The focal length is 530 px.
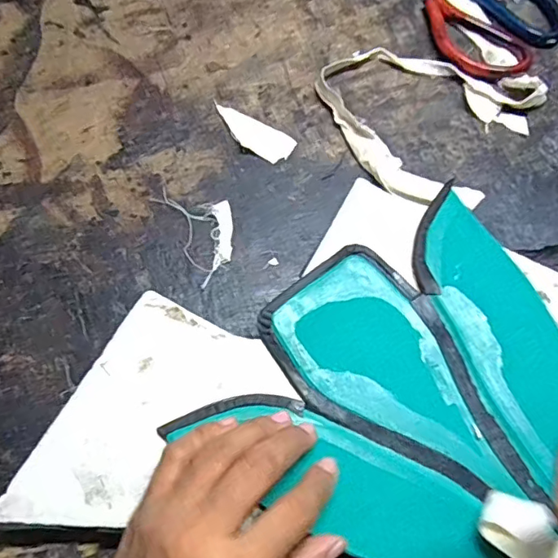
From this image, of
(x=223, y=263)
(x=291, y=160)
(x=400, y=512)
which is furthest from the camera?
(x=291, y=160)

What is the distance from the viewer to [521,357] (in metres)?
0.293

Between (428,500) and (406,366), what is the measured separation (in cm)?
7.0

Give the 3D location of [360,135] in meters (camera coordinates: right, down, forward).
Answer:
(0.060, -0.105, 0.386)

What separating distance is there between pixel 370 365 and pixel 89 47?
33.2cm

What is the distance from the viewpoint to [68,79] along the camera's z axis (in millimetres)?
406

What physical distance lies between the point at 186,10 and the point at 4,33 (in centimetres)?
14.7

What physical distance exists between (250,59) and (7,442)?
324mm

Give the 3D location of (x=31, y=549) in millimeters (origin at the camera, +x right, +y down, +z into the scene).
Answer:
(-134, 146, 283)

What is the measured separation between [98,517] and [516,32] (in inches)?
18.23

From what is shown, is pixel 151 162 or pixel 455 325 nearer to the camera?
pixel 455 325

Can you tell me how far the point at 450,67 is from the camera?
0.410m

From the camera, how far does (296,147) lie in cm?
38.5

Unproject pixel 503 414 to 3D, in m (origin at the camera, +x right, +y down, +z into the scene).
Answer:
(0.122, 0.073, 0.285)

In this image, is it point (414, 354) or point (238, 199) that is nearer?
point (414, 354)

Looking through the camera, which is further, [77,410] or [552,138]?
[552,138]

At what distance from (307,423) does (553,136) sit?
0.288 meters

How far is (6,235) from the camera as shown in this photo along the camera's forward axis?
0.355 m

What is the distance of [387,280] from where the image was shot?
1.053 feet

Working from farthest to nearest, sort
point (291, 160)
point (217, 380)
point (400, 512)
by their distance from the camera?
point (291, 160)
point (217, 380)
point (400, 512)

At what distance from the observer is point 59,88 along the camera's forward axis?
403mm

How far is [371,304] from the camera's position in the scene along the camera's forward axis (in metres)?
0.315

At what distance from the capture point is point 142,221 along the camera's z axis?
14.25 inches
